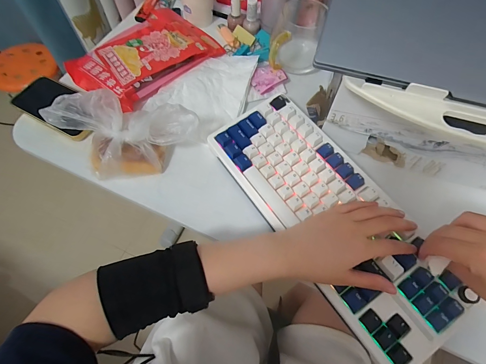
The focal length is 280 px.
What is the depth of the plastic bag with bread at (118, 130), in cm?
38.0
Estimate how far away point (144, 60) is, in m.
0.47
